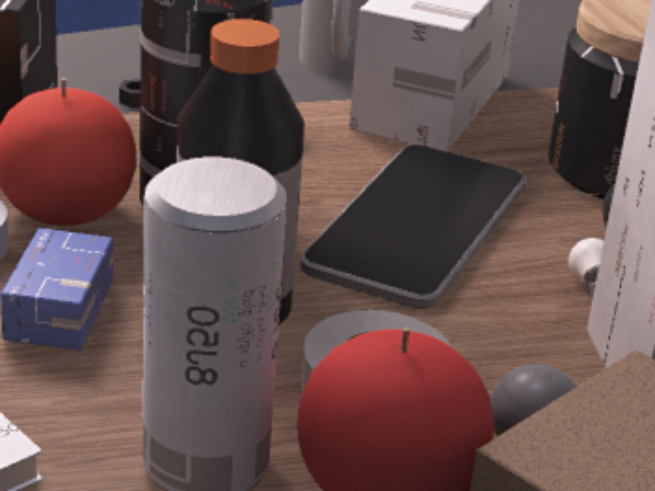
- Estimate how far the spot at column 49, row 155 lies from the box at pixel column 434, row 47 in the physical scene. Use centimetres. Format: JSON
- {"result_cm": 24.1}
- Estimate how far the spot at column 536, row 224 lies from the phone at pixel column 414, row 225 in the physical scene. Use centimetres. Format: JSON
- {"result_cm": 7.3}
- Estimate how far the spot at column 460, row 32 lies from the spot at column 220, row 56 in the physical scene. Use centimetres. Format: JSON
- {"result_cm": 23.2}
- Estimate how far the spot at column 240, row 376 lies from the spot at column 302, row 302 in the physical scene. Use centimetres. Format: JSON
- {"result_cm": 16.8}
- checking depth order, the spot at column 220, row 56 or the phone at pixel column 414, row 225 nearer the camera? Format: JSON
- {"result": "spot at column 220, row 56"}
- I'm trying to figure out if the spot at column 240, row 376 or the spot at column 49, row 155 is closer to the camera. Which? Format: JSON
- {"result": "spot at column 240, row 376"}
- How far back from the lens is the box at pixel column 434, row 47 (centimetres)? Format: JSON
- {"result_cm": 85.7}
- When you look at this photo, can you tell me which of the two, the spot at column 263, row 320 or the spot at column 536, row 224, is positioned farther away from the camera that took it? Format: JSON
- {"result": "spot at column 536, row 224"}
